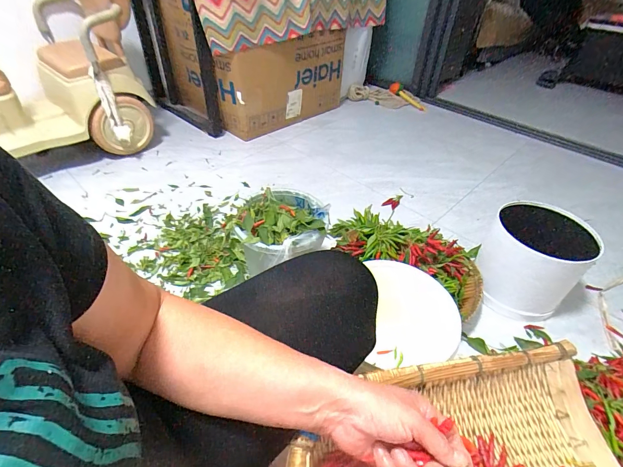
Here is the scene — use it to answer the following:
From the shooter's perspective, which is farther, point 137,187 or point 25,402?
point 137,187

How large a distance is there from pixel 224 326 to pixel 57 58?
163.5 centimetres

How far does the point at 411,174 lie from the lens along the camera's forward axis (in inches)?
59.30

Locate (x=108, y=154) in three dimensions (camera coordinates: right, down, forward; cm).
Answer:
(-86.5, -33.6, 144.5)

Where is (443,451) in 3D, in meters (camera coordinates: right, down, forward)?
(0.119, 0.195, 0.305)

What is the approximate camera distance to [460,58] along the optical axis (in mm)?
2457

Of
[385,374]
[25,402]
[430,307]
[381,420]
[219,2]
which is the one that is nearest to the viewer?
[25,402]

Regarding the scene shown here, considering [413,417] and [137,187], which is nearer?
[413,417]

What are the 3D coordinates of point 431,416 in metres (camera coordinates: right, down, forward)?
(0.118, 0.179, 0.333)

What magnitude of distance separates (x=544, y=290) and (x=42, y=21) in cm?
210.3

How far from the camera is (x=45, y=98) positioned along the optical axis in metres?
1.448

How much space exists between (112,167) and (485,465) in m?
1.547

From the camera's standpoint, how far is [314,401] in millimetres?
320

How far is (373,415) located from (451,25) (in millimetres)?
2198

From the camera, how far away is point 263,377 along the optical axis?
327 mm

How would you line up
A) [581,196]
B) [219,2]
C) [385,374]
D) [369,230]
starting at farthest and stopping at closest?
[581,196]
[219,2]
[369,230]
[385,374]

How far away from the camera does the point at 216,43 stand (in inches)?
54.97

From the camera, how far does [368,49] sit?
2.099m

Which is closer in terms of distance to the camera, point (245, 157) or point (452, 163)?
point (245, 157)

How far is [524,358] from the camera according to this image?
0.445 meters

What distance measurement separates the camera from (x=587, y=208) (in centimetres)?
142.3

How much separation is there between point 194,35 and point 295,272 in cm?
136.2

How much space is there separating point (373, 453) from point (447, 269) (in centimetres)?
60.5
